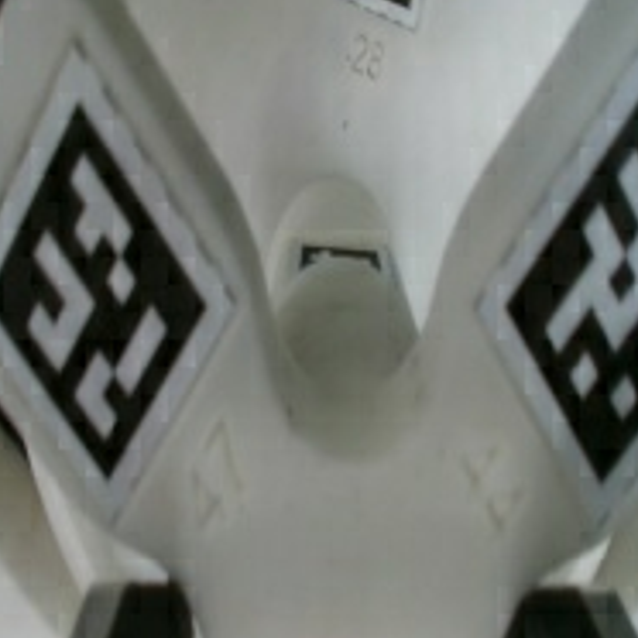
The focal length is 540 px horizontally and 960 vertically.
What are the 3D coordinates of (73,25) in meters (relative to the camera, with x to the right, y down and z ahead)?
(-0.028, -0.019, 0.061)

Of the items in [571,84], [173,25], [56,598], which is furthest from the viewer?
[56,598]

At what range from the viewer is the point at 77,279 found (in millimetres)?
65

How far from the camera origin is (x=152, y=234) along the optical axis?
2.51 inches

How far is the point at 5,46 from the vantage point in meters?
0.062

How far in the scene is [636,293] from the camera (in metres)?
0.066

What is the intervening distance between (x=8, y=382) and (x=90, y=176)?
20 millimetres

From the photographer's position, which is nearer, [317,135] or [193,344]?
[193,344]

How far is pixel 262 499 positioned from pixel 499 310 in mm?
27

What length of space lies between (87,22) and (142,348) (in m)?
0.022

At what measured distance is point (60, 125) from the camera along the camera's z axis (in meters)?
0.063

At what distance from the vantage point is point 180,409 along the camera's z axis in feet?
0.184

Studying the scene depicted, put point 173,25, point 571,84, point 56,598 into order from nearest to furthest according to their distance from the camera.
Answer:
1. point 571,84
2. point 173,25
3. point 56,598

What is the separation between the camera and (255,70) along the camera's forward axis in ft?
0.448

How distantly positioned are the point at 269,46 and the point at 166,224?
79mm

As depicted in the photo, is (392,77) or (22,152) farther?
(392,77)

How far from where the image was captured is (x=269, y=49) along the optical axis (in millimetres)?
136

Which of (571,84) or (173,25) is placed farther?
(173,25)

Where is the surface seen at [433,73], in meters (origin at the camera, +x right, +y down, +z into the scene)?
(0.029, -0.035, 0.137)

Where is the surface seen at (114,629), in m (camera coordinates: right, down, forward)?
(-0.023, 0.020, 0.061)

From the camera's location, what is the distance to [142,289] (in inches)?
2.49
